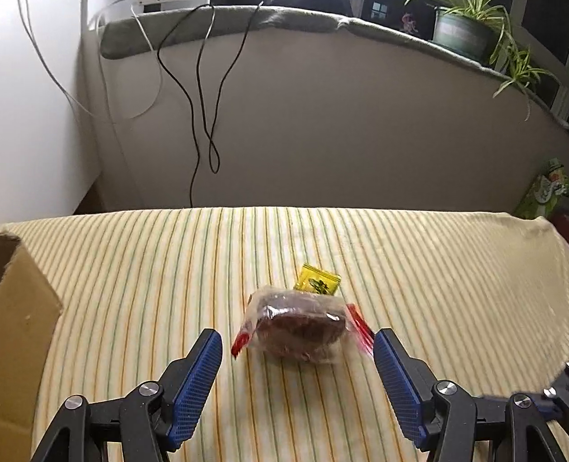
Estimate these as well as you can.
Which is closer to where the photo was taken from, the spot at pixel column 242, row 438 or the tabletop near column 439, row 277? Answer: the spot at pixel column 242, row 438
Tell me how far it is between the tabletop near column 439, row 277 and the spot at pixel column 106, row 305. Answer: around 10.0 inches
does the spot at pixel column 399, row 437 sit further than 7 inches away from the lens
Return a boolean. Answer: false
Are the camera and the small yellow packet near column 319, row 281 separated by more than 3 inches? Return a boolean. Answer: true
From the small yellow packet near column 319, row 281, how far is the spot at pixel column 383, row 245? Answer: around 3.0 inches
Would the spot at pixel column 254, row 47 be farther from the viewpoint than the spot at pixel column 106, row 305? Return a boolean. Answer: true
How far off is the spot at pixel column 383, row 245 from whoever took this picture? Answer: around 8.9 inches
